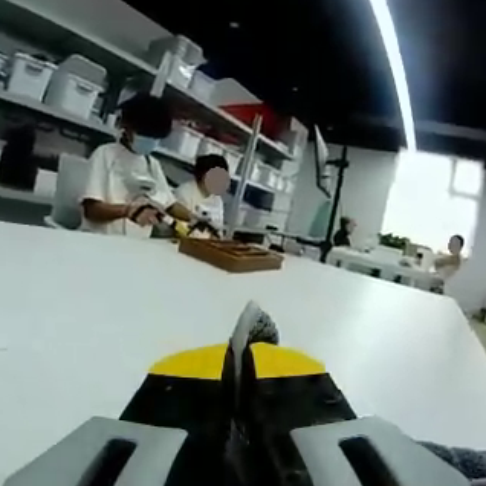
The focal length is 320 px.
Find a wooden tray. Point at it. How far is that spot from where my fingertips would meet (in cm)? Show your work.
Where the fingertips would meet: at (226, 324), depth: about 12.4 cm
Wooden tray: at (236, 257), depth: about 100.2 cm
Forward = object depth - fingertip depth = 100.2 - 12.4 = 87.8 cm
Right of the fingertips: about 1.2 cm
Down from the fingertips: about 13.1 cm
Distance = sqrt(forward^2 + right^2 + down^2) = sqrt(87.8^2 + 1.2^2 + 13.1^2) = 88.8 cm
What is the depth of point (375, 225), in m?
5.325
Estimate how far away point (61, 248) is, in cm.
71.3
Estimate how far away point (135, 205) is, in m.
1.208
